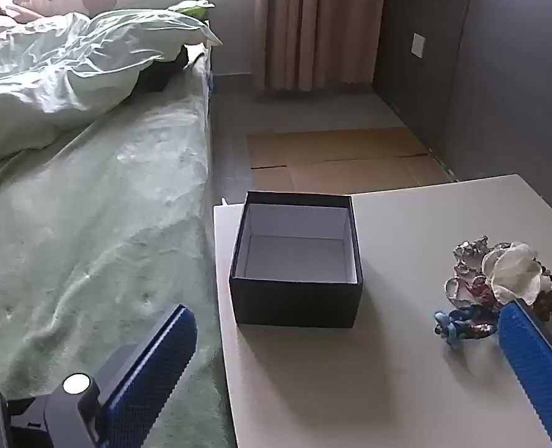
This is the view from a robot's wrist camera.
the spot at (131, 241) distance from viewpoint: 16.0 inches
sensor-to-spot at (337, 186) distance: 48.7 inches
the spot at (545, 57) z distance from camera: 27.8 inches
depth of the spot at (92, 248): 15.8 inches
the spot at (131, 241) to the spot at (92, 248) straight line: 1.9 inches
